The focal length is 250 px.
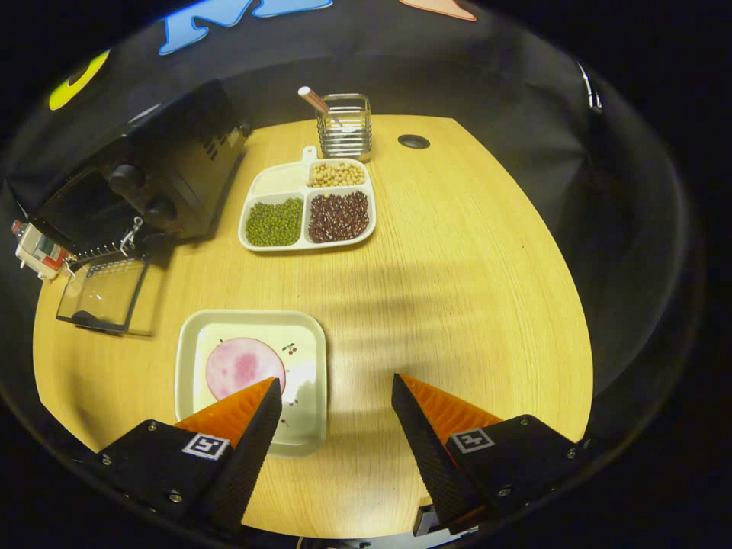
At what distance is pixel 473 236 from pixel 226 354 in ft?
0.961

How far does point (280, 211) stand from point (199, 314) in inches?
6.31

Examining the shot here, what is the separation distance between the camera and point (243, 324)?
0.210m

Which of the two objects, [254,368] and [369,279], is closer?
[254,368]

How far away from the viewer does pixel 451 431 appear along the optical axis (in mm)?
77

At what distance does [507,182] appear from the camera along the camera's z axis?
0.314 meters

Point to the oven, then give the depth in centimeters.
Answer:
(162,179), 14.8 centimeters

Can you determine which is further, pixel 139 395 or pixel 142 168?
pixel 139 395

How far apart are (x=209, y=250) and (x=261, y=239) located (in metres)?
0.080

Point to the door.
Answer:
(104, 293)

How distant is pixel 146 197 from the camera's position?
0.158 metres

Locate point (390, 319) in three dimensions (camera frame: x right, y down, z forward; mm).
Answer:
(22, 46, 216)

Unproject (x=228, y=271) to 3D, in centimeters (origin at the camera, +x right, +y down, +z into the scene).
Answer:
(-15.1, -0.4, 23.9)

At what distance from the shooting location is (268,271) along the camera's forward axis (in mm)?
239

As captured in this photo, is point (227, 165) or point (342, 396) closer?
point (342, 396)

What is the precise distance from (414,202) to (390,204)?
3.0cm

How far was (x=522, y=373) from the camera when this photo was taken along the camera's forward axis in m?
0.187

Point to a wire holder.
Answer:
[344, 126]

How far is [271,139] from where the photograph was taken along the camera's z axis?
14.74 inches

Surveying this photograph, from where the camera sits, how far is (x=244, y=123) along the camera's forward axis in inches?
14.28

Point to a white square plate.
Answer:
(307,343)
